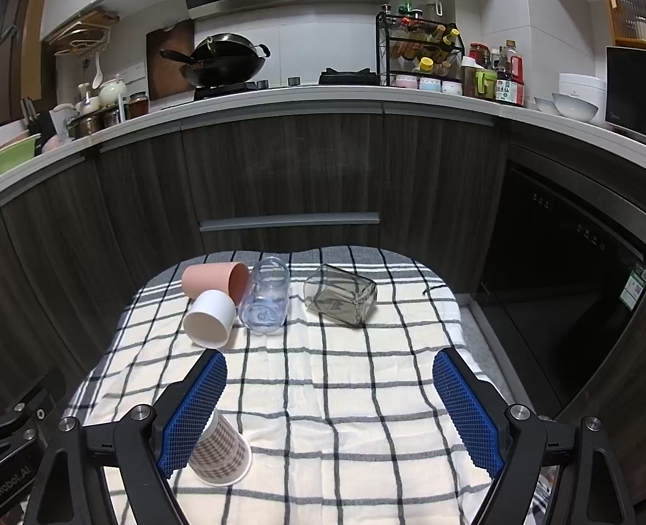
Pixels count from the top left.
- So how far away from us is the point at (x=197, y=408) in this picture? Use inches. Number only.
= 3.1
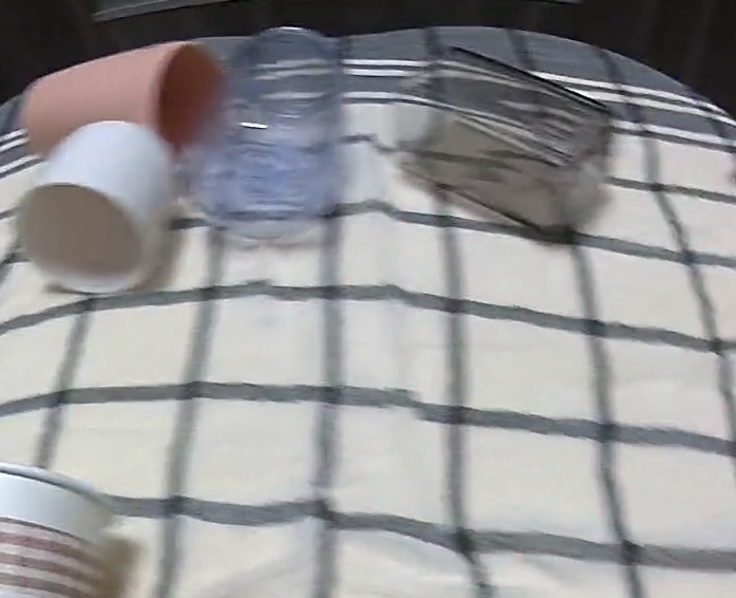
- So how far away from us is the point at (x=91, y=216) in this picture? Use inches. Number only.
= 10.5
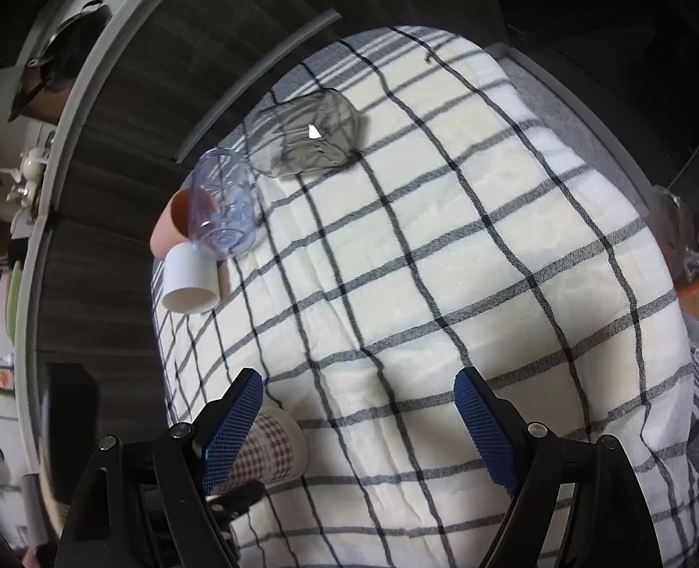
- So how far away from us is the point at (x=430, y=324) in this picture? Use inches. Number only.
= 7.1
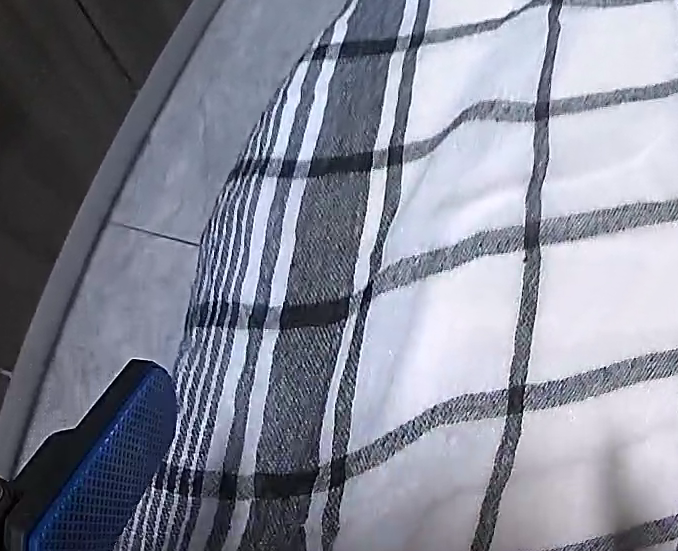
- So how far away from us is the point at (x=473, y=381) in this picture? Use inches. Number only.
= 7.0
